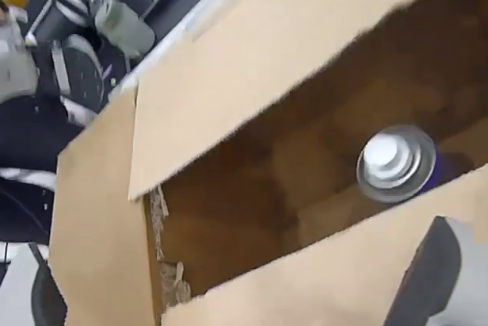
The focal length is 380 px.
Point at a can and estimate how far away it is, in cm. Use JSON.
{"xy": [398, 165], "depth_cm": 24.7}
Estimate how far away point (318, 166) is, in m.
0.341
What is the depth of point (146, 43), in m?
0.989
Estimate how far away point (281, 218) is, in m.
0.347
